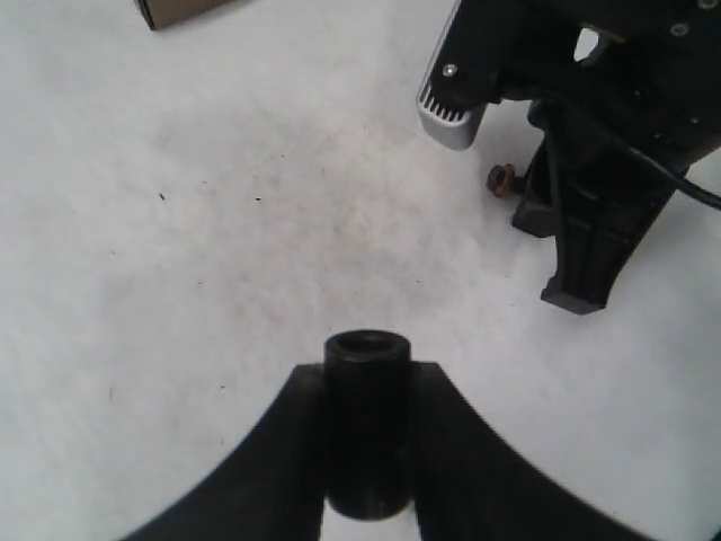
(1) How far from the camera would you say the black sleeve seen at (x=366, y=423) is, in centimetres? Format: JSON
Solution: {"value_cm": 10.4}
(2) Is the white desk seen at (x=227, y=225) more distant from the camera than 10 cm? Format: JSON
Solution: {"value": true}
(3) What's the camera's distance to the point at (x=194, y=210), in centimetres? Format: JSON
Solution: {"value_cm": 30.1}
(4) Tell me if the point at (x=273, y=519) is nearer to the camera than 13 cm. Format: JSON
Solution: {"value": true}
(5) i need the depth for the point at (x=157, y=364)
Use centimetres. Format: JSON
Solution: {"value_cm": 27.8}
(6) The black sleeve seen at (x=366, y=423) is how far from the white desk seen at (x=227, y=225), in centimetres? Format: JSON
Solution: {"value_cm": 21.5}
